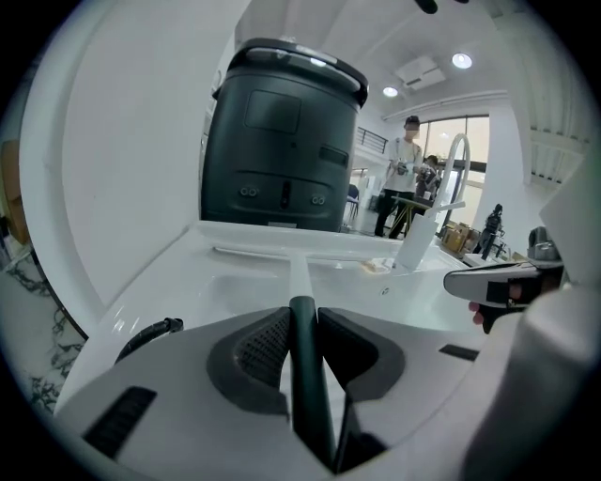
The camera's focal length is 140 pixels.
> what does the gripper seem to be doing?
it seems to be holding a cleaning tool with a dark green handle and using it in a white sink or basin.
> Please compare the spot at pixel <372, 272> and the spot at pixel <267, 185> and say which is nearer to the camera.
The spot at pixel <372, 272>
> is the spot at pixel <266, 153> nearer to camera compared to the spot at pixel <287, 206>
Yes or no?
Yes
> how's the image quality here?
it's a bright indoor fisheye shot with strong curved distortion, dark corners and a slightly soft look.
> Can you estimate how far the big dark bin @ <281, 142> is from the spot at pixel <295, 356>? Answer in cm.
~46.9 centimetres
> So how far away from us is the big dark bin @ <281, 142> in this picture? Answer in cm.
~36.8 centimetres
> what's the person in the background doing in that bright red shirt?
the person's shirt is actually white or light-colored, not red, and they're standing with their hands in front of them.
